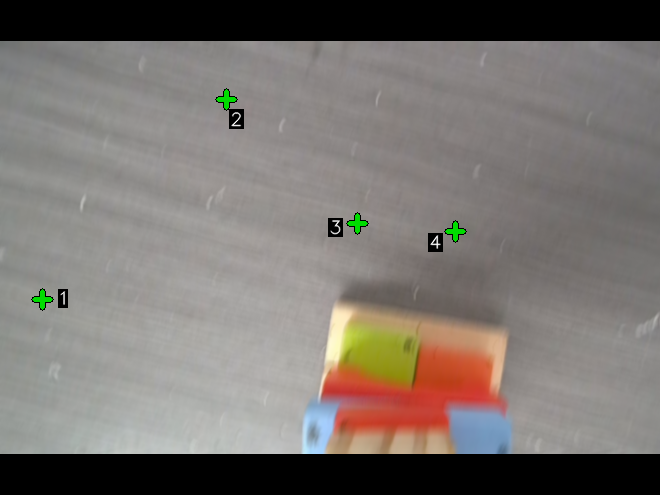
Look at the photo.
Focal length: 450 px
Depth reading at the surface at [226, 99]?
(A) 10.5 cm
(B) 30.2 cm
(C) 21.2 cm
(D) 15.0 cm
C
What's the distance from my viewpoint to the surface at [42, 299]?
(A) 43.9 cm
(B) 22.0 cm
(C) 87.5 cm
B
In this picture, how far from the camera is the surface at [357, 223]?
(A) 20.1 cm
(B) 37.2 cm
A
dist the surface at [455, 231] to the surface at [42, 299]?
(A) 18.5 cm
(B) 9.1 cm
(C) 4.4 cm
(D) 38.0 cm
A
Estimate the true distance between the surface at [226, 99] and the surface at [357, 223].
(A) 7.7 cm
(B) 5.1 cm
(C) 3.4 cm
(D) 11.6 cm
A
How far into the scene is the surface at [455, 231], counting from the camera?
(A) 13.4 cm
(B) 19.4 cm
B
